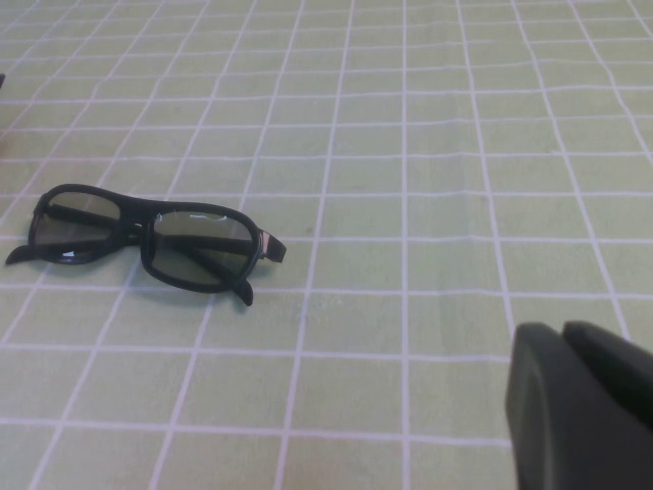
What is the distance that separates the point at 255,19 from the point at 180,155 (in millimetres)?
222

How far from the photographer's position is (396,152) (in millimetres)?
409

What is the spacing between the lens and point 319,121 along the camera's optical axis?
0.442 metres

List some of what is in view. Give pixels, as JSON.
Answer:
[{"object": "glasses", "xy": [154, 242]}]

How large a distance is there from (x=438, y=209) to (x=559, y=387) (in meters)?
0.280

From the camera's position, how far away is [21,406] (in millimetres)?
276

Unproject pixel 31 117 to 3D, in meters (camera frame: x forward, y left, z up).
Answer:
(0.472, 0.222, 0.106)

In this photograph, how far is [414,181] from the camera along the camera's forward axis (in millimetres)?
386

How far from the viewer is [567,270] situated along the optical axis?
32.5 cm

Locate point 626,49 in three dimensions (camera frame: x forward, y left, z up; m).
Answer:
(0.490, -0.237, 0.164)

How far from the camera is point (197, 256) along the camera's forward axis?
1.074ft

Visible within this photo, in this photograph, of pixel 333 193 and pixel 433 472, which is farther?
pixel 333 193

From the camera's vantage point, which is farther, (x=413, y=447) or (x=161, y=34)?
(x=161, y=34)

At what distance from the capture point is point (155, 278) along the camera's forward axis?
1.093ft

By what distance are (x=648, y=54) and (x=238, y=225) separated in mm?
361

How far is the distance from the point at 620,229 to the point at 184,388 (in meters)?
0.248

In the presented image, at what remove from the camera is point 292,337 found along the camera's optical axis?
0.982 feet

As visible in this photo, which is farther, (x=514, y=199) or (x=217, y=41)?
(x=217, y=41)
